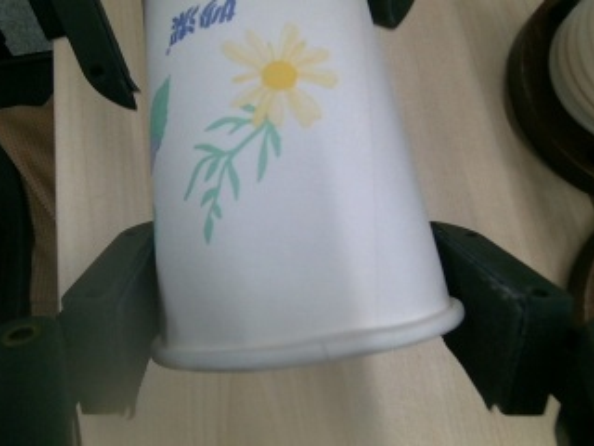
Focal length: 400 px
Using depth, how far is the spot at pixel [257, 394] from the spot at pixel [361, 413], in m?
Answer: 0.039 m.
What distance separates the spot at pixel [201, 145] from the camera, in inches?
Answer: 2.3 in.
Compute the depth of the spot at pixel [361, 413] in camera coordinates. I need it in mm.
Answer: 150 mm.
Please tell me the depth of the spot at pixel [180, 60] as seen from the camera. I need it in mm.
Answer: 62 mm.
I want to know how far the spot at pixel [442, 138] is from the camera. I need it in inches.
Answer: 6.9 in.
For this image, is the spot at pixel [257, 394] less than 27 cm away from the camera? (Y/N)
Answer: Y.
